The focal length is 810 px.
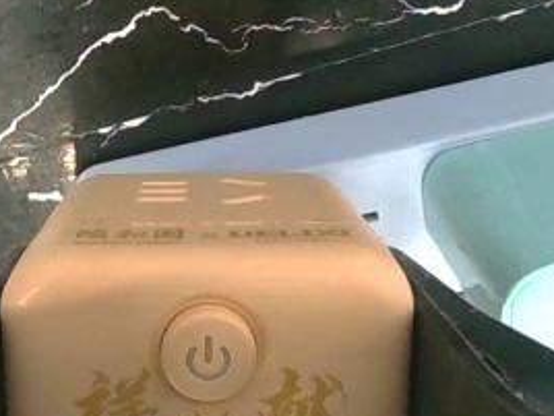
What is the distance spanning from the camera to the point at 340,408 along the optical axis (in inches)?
4.39

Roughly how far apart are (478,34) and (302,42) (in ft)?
0.139

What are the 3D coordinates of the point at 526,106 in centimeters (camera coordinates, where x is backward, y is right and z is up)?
(-18.2, 5.5, 2.3)

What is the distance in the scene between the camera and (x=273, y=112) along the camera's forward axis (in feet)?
0.641

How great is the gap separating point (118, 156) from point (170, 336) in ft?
0.309

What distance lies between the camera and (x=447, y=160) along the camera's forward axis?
0.175 meters

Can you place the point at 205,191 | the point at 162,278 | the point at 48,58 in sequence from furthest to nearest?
1. the point at 48,58
2. the point at 205,191
3. the point at 162,278

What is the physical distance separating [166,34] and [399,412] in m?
0.104

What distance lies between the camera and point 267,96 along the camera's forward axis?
0.192 metres

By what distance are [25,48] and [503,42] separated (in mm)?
112

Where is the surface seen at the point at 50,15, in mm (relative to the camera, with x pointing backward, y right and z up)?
(-172, -50, 42)

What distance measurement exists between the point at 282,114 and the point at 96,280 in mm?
96

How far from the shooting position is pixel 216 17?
0.179 m

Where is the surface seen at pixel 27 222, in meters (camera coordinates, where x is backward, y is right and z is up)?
(-0.200, -0.062, -0.004)

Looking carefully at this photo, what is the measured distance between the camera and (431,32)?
191mm

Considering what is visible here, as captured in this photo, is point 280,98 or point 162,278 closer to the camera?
point 162,278

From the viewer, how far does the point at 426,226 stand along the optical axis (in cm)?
18.6

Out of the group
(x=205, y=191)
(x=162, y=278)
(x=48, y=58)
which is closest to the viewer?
(x=162, y=278)

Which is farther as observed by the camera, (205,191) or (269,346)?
(205,191)

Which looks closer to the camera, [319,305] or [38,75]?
[319,305]

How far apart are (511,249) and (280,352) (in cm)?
5.7

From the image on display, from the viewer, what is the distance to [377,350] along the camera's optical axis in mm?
112

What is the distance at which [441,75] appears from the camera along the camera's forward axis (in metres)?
0.198
